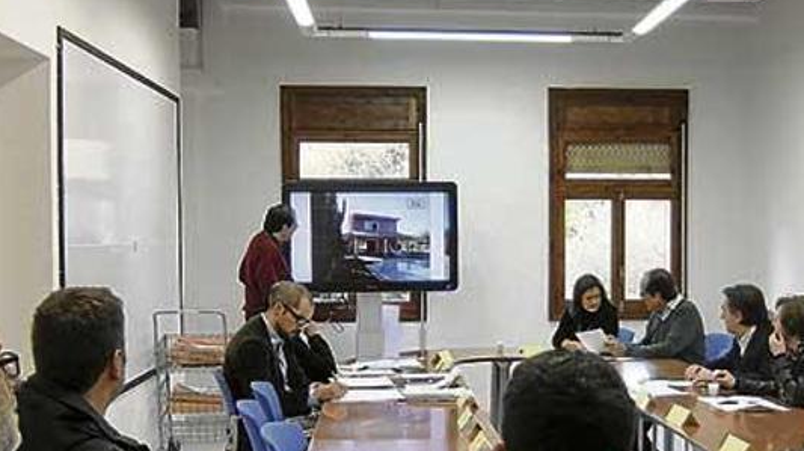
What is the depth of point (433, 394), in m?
5.355
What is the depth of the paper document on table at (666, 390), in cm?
571.5
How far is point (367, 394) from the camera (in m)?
5.410
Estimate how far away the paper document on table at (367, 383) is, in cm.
593.8
